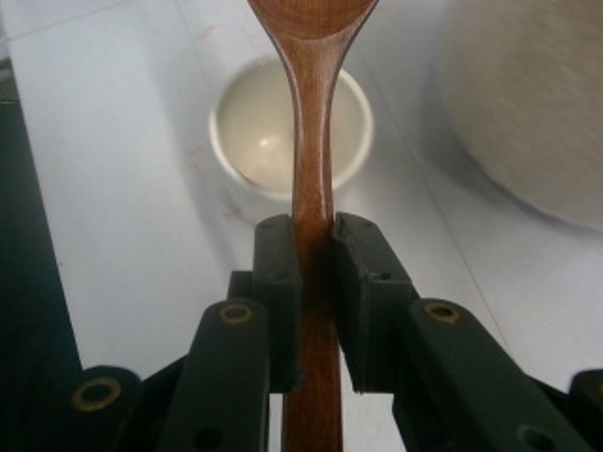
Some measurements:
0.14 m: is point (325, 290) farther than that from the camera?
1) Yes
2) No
2
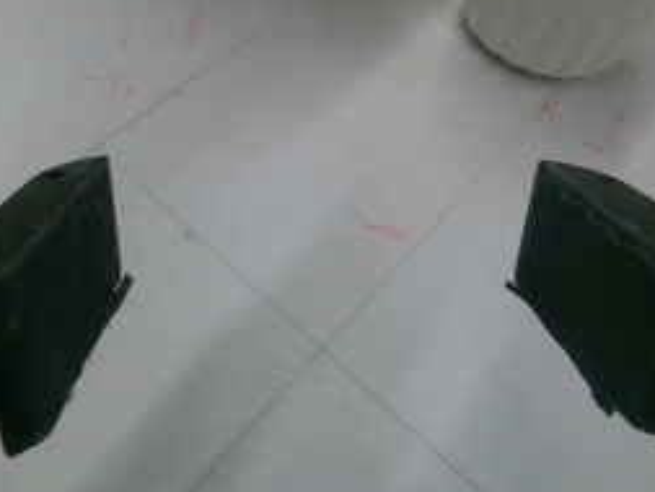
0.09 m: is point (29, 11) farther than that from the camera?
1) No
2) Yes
2
